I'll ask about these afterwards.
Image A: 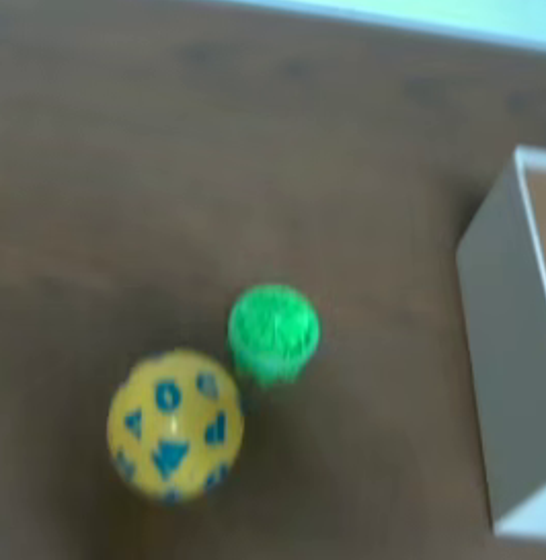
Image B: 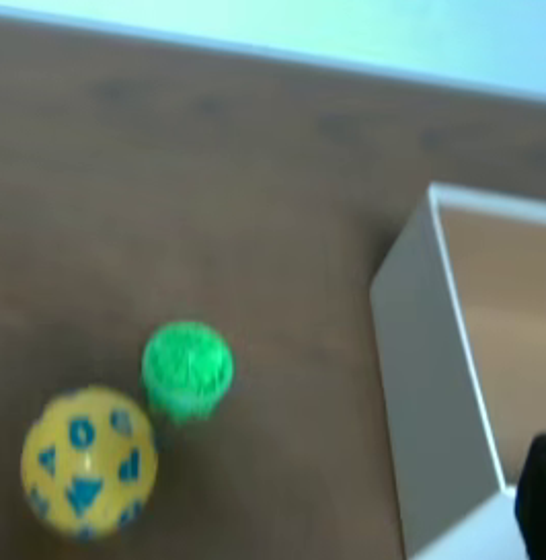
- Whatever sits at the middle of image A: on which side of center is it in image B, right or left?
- Left
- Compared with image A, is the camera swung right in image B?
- Yes
